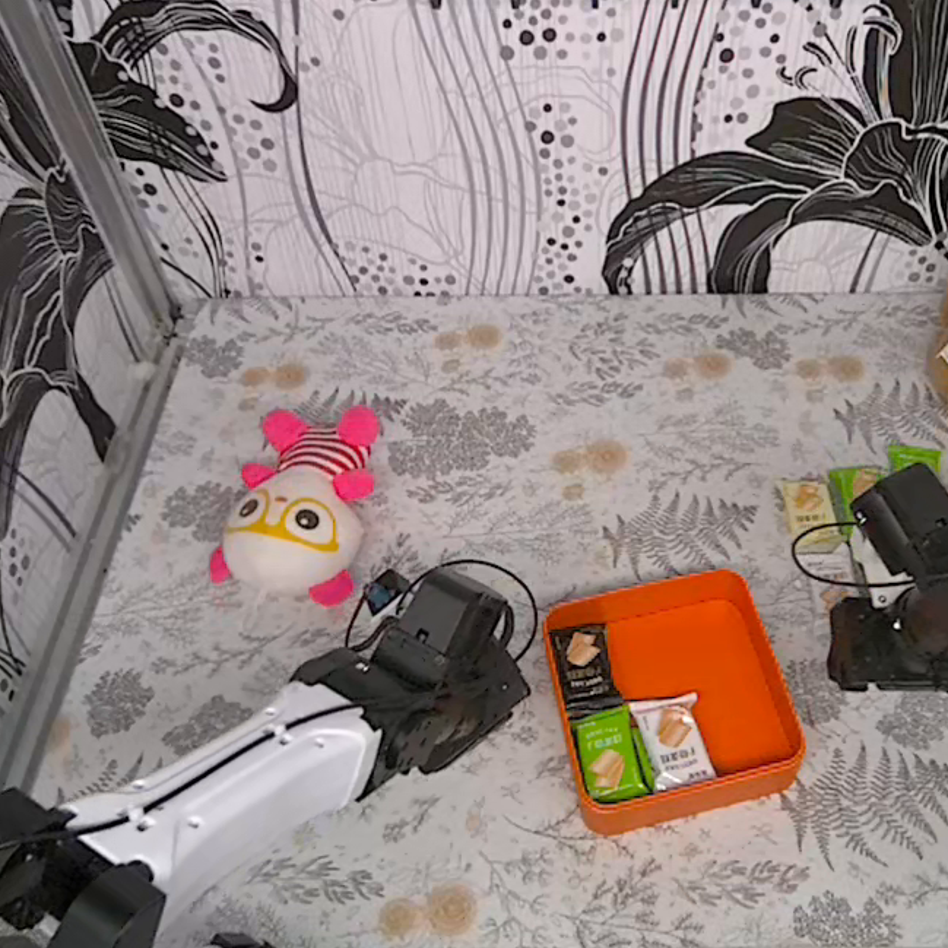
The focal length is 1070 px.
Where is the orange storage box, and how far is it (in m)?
(681, 698), 0.903 m
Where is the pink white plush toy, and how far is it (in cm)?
(294, 523), 96.0 cm
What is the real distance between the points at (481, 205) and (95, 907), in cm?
85.9
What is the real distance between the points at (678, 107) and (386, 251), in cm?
37.3
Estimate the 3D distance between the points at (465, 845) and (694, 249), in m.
0.68
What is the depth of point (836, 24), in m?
1.02
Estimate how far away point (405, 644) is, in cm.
69.2
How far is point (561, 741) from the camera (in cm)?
88.3
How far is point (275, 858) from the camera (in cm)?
84.7
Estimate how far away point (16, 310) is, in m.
0.99
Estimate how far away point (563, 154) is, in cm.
112.6
